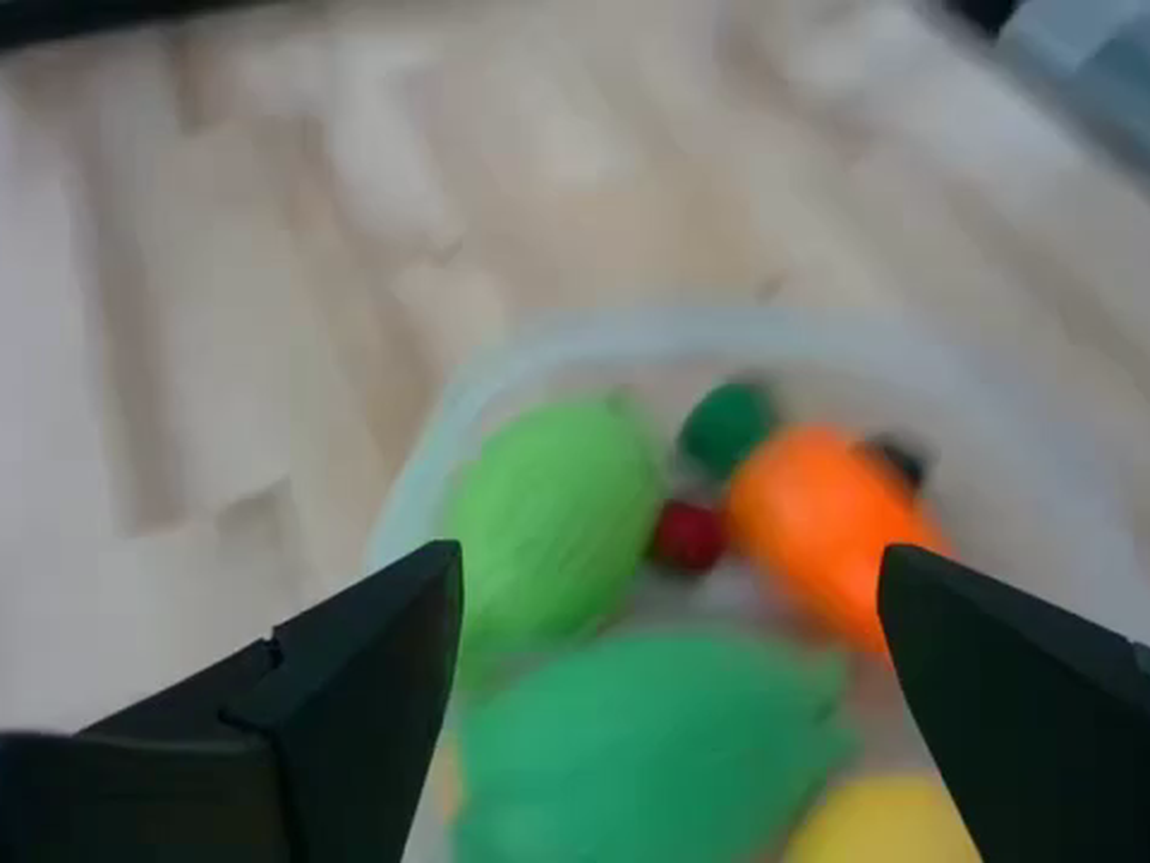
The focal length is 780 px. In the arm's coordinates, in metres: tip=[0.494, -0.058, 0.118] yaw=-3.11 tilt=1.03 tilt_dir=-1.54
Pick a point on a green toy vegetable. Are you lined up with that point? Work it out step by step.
Green toy vegetable: pixel (652, 756)
Where the gripper would land if lowered vertically: (652, 730)
Error right in the picture ≈ 0.000 m
Error up in the picture ≈ -0.005 m
Picture right, in the arm's axes = (cos(yaw), sin(yaw)) = (cos(-3.11), sin(-3.11)) = (-1.000, -0.032)
Picture up, in the arm's axes = (-sin(yaw), cos(yaw)) = (0.032, -1.000)
Move = error right · picture right + error up · picture up = 0.000 · (-1.000, -0.032) + (-0.005) · (0.032, -1.000) = (0.000, 0.005) m
Goal = tip + move = (0.494, -0.058) + (0.000, 0.005) = (0.494, -0.053) m
Length of the move = √(0.000² + 0.005²) = 0.005 m
Lined up (within 0.02 m)? 0.005 < 0.02, so yes
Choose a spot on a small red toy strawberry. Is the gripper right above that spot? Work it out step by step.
Small red toy strawberry: pixel (688, 526)
Where the gripper would land if lowered vertically: (652, 730)
Error right in the picture ≈ 0.013 m
Error up in the picture ≈ 0.065 m
Picture right, in the arm's axes = (cos(yaw), sin(yaw)) = (cos(-3.11), sin(-3.11)) = (-1.000, -0.032)
Picture up, in the arm's axes = (-sin(yaw), cos(yaw)) = (0.032, -1.000)
Move = error right · picture right + error up · picture up = 0.013 · (-1.000, -0.032) + 0.065 · (0.032, -1.000) = (-0.011, -0.065) m
Goal = tip + move = (0.494, -0.058) + (-0.011, -0.065) = (0.483, -0.123) m
Length of the move = √((-0.011)² + (-0.065)²) = 0.066 m
Lined up (within 0.02 m)? 0.066 ≥ 0.02, so no
